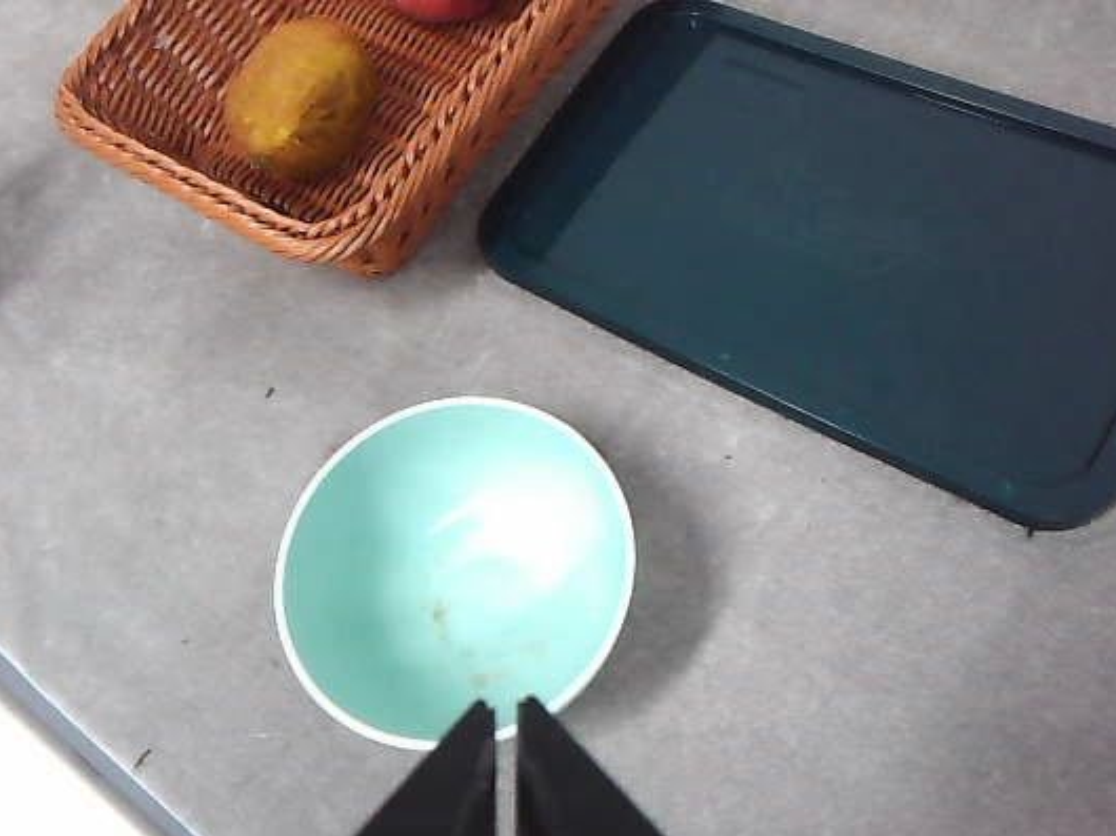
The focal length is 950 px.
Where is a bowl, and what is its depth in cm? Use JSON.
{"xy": [453, 573], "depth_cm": 36.2}
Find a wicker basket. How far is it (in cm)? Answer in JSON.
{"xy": [140, 95], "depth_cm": 44.9}
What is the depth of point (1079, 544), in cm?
31.8
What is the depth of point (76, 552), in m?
0.404
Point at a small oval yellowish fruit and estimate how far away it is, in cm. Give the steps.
Position in the image: (300, 104)
Opposite edges: (249, 55), (358, 137)
Apparent size = √((358 - 249)² + (137 - 55)²) = 136 px
Actual size ≈ 5.7 cm
Depth = focal length · actual size / apparent size = 950 · 5.7 / 136 = 39.8 cm
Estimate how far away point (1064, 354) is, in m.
0.339
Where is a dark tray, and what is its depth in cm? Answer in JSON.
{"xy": [893, 251], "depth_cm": 36.9}
